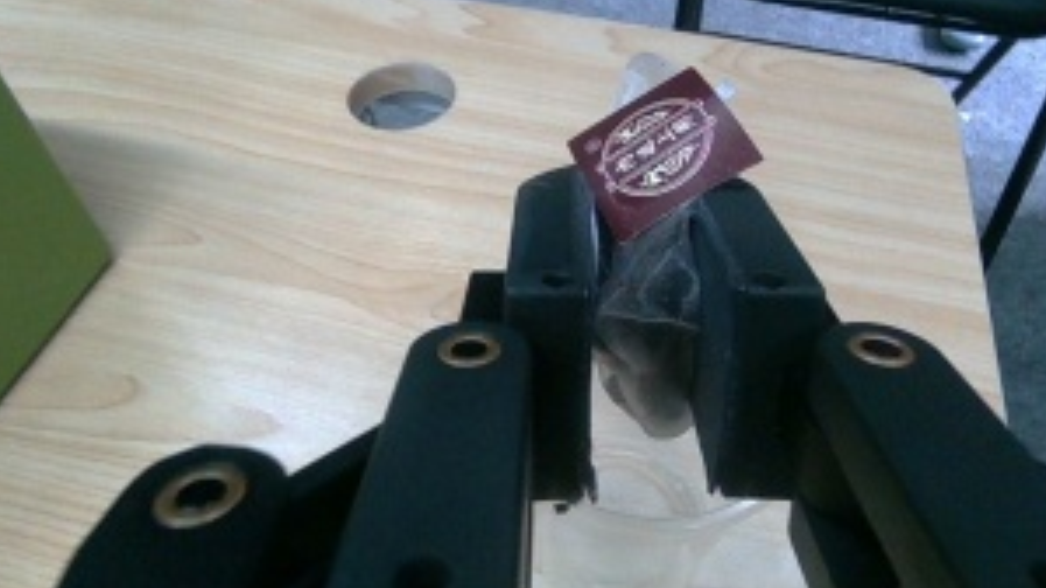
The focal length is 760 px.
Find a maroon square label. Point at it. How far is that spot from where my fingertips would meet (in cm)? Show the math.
Where the fingertips would meet: at (615, 243), depth ≈ 11.2 cm
Maroon square label: at (666, 152), depth ≈ 9.7 cm
Ahead = object depth − fingertip depth = 9.7 − 11.2 = -1.5 cm
Right of the fingertips ≈ 0.5 cm
Down from the fingertips ≈ -1.2 cm
Distance = √(ahead² + right² + down²) = √((-1.5)² + 0.5² + (-1.2)²) = 2.0 cm
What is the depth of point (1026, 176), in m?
0.851
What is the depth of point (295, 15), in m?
0.398
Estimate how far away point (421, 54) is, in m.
0.376
